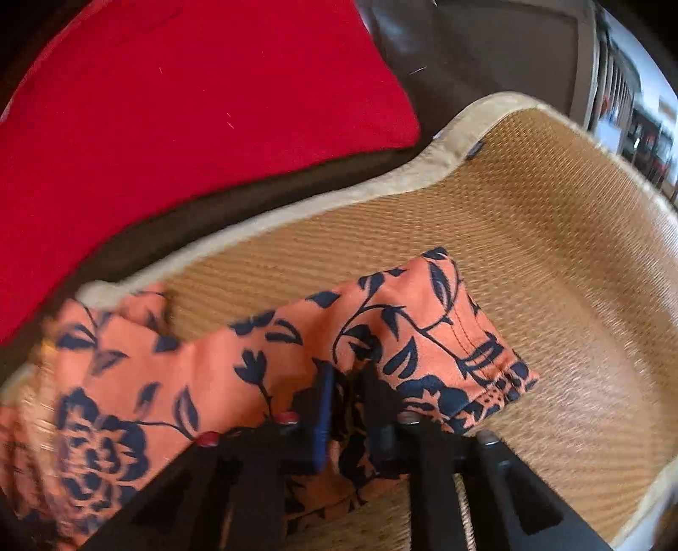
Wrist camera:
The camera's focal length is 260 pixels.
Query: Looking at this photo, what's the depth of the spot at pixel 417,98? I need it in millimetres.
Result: about 287mm
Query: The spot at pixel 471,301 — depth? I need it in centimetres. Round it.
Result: about 16cm
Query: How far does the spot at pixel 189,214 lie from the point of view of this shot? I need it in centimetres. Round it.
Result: about 26cm
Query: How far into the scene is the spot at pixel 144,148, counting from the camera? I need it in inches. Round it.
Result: about 8in
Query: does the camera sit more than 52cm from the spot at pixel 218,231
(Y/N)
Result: N
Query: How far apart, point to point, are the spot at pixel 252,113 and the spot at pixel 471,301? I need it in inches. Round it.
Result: about 12in
